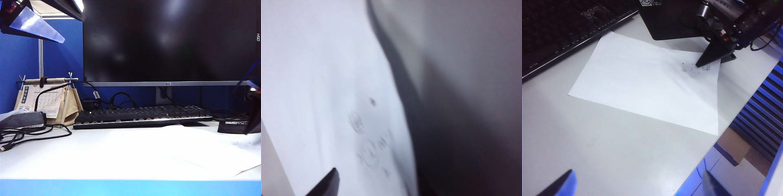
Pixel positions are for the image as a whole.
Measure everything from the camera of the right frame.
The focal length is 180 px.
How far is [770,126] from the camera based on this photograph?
0.985m

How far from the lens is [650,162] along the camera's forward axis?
0.306m

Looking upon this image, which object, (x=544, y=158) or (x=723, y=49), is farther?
(x=723, y=49)

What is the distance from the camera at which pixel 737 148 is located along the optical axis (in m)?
1.165

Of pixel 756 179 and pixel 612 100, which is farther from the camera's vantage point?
pixel 756 179

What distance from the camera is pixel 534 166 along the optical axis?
0.268m

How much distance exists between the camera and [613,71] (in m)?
0.397

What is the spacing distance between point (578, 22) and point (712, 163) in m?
1.090

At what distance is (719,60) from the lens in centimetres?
49.3

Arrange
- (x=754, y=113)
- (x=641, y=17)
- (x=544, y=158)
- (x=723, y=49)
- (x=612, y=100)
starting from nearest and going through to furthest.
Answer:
(x=544, y=158)
(x=612, y=100)
(x=723, y=49)
(x=641, y=17)
(x=754, y=113)

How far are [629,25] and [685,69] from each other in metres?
0.194

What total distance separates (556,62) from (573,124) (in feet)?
0.477

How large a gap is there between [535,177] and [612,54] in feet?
0.899

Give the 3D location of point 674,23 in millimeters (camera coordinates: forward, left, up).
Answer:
(541, -53, 218)

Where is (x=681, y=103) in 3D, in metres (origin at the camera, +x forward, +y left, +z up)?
(0.387, -0.054, -0.011)

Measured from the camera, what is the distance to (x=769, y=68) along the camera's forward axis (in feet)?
1.704

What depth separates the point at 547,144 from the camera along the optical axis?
288 mm
